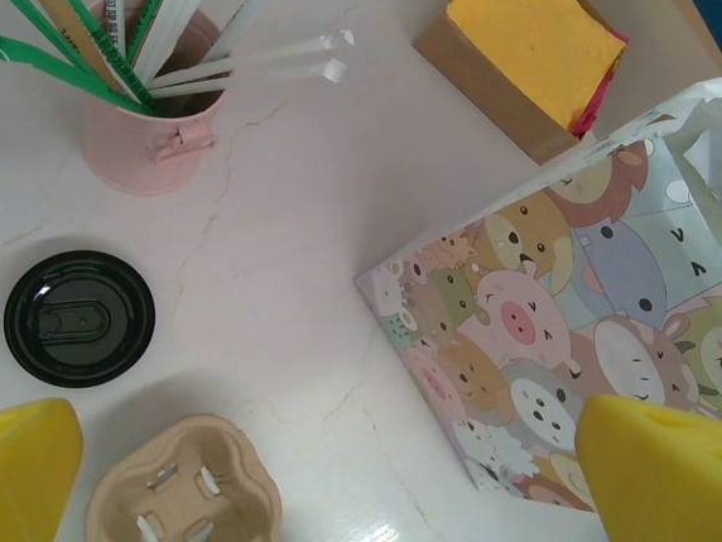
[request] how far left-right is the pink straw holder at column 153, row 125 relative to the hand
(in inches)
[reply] 3.9 in to the left.
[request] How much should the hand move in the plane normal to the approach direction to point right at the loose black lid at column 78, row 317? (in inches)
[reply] 6.5 in to the left, 4.8 in down.
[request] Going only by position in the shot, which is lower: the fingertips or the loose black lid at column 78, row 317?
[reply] The fingertips.
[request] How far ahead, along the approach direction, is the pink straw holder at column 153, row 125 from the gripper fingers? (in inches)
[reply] 8.6 in.
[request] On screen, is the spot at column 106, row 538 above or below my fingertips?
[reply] Below.
